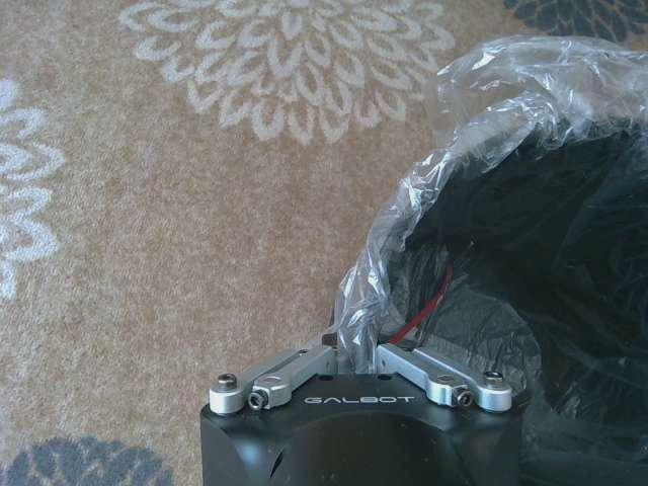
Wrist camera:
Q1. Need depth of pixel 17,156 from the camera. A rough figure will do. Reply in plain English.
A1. The range from the camera to pixel 17,156 is 43 cm.

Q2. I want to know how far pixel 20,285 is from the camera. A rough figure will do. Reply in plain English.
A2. The camera is separated from pixel 20,285 by 40 cm.

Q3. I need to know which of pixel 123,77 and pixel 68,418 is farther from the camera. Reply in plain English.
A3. Given pixel 123,77 and pixel 68,418, the farther one from the lens is pixel 123,77.

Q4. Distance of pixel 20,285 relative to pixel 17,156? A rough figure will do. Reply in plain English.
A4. Going straight from pixel 17,156 to pixel 20,285 covers 14 cm.

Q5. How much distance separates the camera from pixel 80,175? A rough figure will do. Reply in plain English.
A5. Relative to the camera, pixel 80,175 sits at a depth of 43 cm.

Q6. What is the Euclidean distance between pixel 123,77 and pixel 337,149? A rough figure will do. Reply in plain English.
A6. In the real scene, pixel 123,77 and pixel 337,149 are separated by 27 cm, point to point.

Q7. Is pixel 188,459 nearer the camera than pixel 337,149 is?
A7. yep

